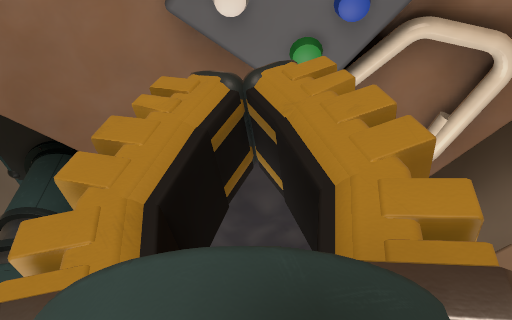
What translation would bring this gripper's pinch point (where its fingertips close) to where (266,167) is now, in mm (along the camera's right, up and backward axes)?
(5, -10, -1)

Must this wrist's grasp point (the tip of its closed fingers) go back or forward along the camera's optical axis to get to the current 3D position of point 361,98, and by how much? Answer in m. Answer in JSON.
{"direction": "back", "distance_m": 0.025}

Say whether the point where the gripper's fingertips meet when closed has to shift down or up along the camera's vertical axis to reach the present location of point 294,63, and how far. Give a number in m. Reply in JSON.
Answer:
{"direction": "up", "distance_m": 0.018}

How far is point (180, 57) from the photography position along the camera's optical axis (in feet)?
1.434

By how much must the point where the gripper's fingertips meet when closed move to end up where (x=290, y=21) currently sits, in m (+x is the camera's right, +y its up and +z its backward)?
(0.034, 0.120, -0.263)

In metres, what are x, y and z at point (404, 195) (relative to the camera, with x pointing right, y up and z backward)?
(0.026, -0.006, -0.071)

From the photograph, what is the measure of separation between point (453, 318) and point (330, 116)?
4.9 cm

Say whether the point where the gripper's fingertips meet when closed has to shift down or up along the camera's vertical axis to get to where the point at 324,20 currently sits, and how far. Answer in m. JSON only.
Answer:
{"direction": "up", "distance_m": 0.121}

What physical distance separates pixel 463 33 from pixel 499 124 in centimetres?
16.2

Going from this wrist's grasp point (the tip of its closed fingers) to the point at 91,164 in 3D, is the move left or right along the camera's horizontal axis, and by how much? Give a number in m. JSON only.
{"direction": "left", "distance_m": 0.034}

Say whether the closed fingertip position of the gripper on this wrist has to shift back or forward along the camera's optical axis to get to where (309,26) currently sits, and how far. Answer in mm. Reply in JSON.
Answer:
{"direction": "forward", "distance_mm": 267}

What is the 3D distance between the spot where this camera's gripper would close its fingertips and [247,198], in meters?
0.387

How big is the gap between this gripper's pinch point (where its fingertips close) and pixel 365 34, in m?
0.313

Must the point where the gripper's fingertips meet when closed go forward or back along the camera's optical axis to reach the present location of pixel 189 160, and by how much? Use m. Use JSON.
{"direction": "back", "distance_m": 0.027}

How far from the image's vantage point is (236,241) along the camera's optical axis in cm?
56.4

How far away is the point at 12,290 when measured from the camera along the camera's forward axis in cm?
6.7

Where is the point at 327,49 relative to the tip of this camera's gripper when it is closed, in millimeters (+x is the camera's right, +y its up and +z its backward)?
(72, 100, -283)

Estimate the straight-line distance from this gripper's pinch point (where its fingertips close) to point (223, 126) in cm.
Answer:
1.5

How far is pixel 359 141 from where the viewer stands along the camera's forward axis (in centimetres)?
8.2

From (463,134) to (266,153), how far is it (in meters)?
0.471
